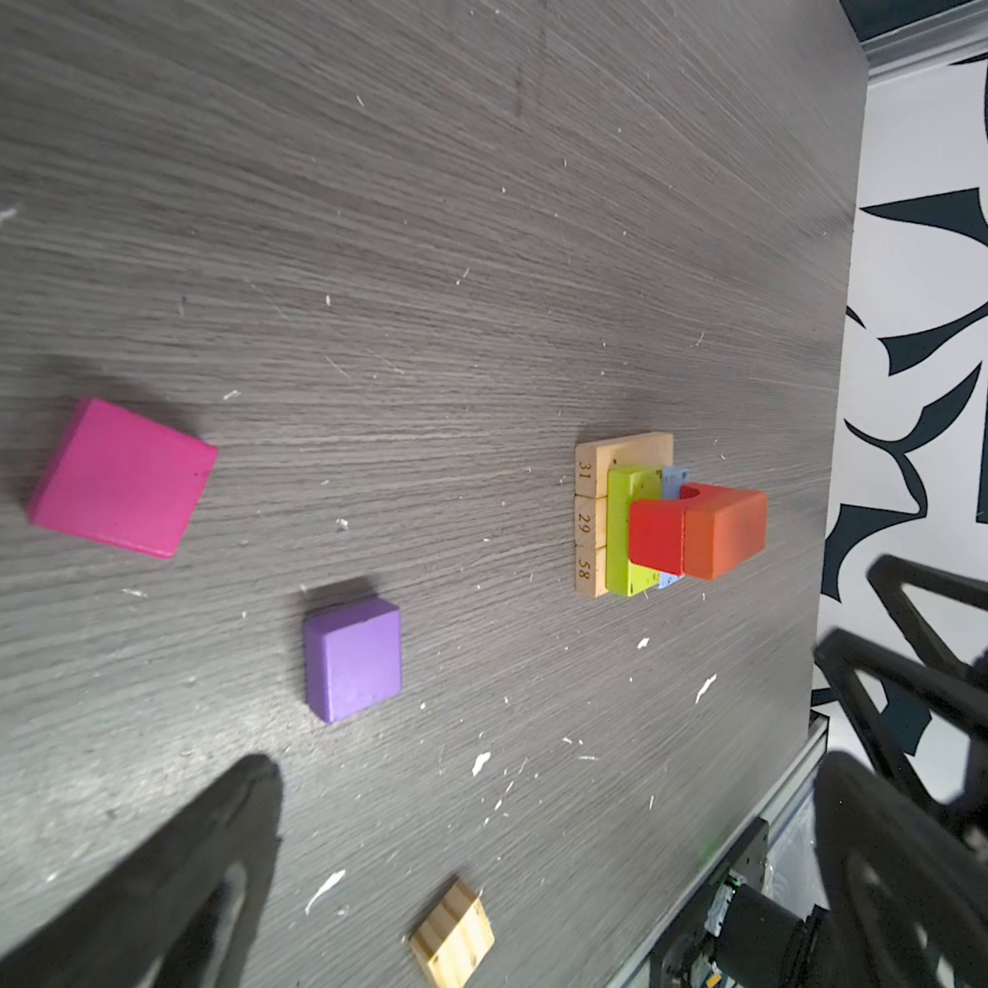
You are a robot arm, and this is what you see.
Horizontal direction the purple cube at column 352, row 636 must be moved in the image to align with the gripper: right.
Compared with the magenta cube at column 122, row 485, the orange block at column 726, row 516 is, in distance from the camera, farther.
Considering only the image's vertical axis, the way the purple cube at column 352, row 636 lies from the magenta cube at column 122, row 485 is down.
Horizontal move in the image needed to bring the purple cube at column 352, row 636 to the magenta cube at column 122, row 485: left.
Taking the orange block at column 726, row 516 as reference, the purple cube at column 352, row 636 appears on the left side in the photo.
